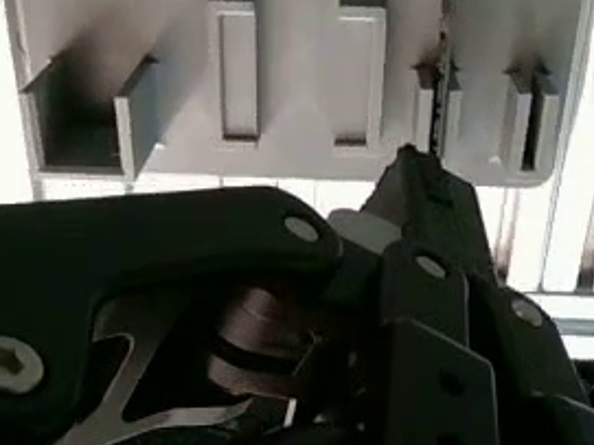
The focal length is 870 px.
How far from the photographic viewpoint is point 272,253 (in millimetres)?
109

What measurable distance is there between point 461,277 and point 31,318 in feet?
0.212

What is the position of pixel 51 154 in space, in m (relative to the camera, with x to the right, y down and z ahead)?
(-0.089, -0.024, 0.327)

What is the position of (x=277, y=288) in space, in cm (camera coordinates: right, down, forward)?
(-0.2, 0.8, 11.1)

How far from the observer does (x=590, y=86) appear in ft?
1.106

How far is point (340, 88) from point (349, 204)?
0.193 ft

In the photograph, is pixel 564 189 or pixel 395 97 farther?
pixel 564 189

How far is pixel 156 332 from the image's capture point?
0.342 feet

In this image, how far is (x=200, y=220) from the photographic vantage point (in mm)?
109

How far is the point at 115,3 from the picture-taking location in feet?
1.083

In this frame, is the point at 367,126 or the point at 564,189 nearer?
the point at 367,126

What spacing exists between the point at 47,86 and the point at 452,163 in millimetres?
157

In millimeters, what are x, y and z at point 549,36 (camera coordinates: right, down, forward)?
(95, -70, 325)

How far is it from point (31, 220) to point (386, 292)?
4.4 cm

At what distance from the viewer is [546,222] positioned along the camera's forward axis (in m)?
0.368

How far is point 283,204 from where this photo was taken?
120 millimetres

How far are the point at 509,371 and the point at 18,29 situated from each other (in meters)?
0.282

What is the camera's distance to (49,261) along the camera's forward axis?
0.091 meters

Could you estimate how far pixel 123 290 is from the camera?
94 millimetres

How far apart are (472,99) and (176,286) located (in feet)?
0.841
